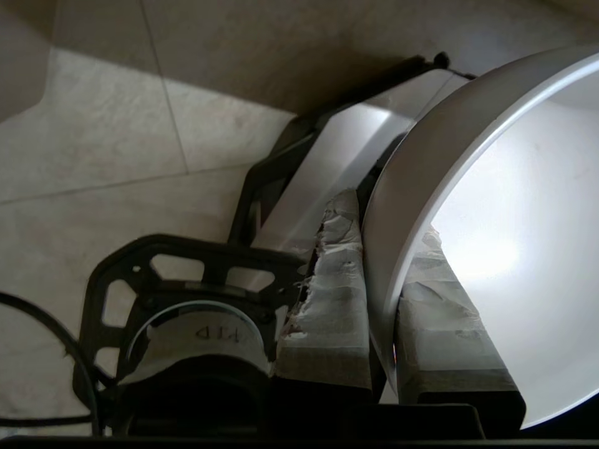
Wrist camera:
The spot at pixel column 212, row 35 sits 68.8 cm from the camera.
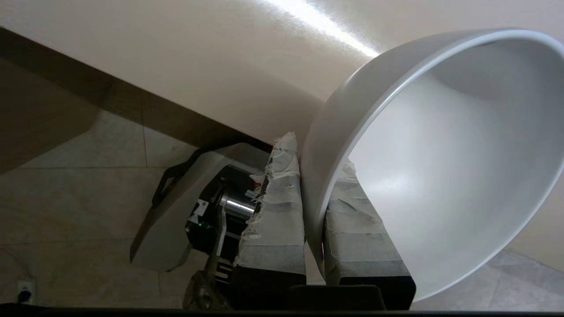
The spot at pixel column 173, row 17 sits 22.2 cm from the camera.
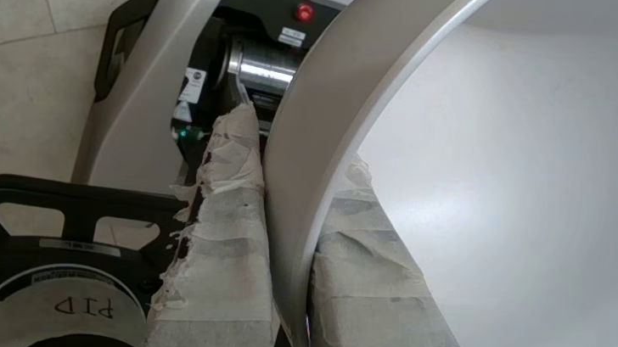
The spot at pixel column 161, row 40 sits 86.7 cm from the camera.
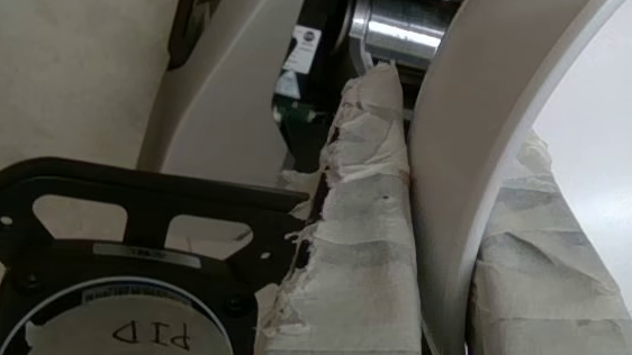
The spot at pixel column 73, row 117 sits 117.4 cm from the camera.
